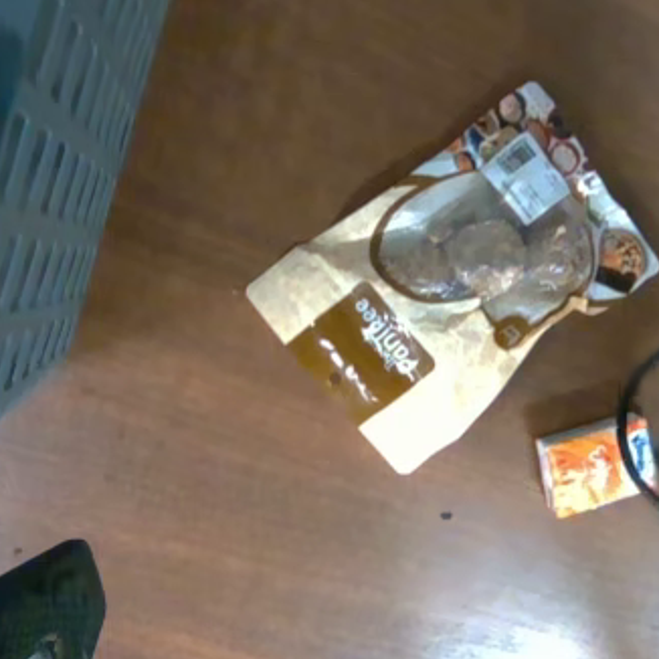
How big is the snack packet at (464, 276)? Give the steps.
Real size: about 22.5 cm
Edge pixels: (321, 383), (599, 177)
Size in pixels = sqrt((599 - 321)^2 + (383 - 177)^2) = 346 px
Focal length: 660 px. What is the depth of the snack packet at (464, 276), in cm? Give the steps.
Distance from the camera = focal length * real size / size in pixels = 660 * 22.5 / 346 = 42.9 cm
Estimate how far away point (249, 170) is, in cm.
40.7
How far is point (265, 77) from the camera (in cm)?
40.5
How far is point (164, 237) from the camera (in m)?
0.40
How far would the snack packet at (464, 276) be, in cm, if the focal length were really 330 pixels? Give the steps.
Distance from the camera = focal length * real size / size in pixels = 330 * 22.5 / 346 = 21.5 cm
